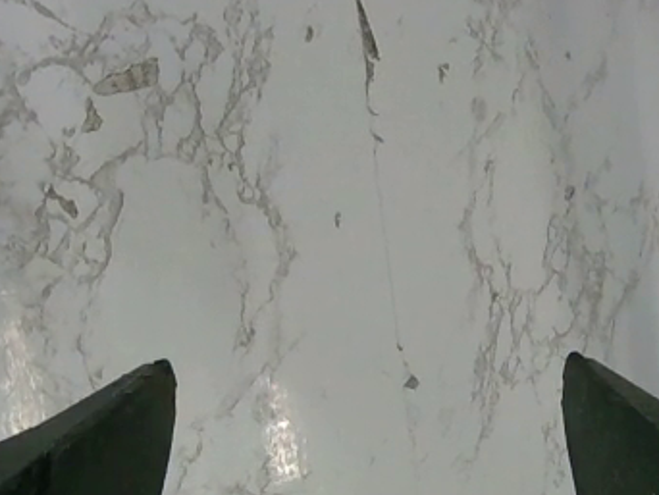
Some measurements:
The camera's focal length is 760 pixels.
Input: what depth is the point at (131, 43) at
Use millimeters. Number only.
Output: 271
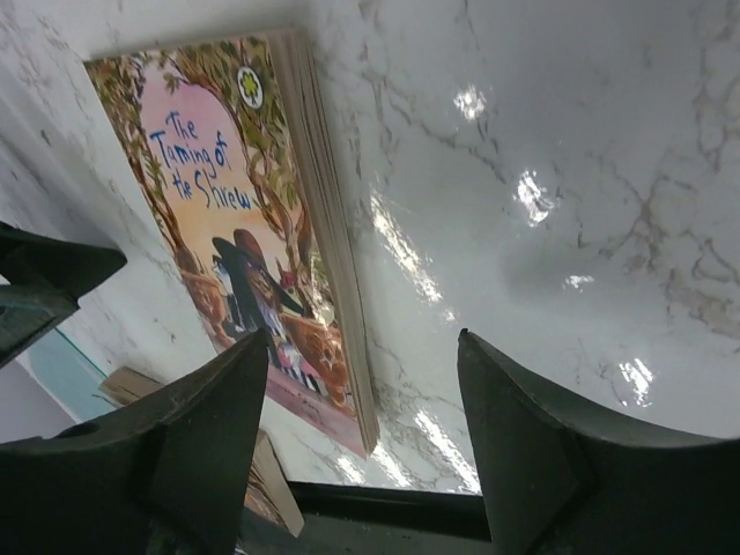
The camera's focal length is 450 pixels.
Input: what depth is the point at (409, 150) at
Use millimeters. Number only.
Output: 149
